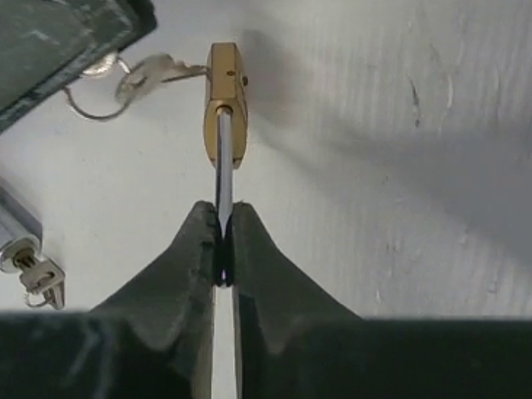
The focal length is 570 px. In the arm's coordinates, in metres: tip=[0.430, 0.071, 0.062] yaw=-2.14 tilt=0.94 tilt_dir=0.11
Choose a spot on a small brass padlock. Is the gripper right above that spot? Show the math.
Small brass padlock: pixel (226, 101)
Going straight down, the gripper lands at: (315, 180)
Offset right in the image ≈ -0.008 m
Offset up in the image ≈ 0.028 m
Image right, in the arm's axes = (cos(yaw), sin(yaw)) = (cos(-2.14), sin(-2.14)) = (-0.539, -0.842)
Image up, in the arm's axes = (-sin(yaw), cos(yaw)) = (0.842, -0.539)
Move = offset right × image right + offset up × image up = -0.008 × (-0.539, -0.842) + 0.028 × (0.842, -0.539) = (0.028, -0.008) m
Goal = tip + move = (0.430, 0.071) + (0.028, -0.008) = (0.458, 0.063) m
Distance to move = √(0.028² + (-0.008)²) = 0.029 m
Lined up (within 0.02 m)? 0.029 ≥ 0.02, so no
